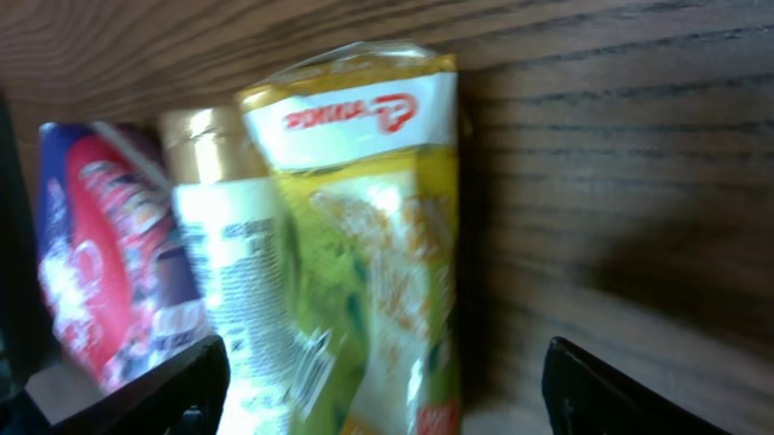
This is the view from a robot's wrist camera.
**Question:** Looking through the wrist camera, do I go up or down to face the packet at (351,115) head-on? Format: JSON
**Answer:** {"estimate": "up"}

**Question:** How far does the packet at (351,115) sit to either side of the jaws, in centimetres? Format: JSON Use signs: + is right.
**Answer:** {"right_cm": -0.7}

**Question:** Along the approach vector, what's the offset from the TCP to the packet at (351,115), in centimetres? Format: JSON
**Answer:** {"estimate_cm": 1.7}

